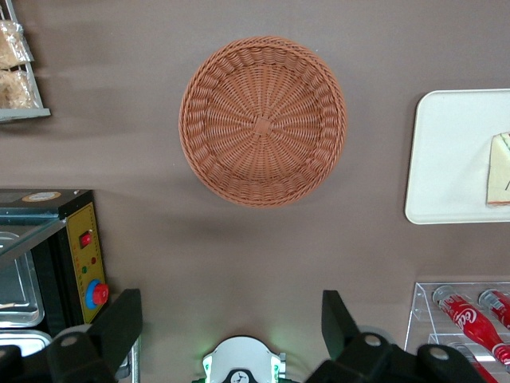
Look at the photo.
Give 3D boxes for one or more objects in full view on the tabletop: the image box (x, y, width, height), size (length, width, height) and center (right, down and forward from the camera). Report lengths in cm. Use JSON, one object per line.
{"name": "round wicker basket", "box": [179, 37, 168, 170], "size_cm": [28.4, 28.2, 6.0], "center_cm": [1.4, -11.8, 56.8]}

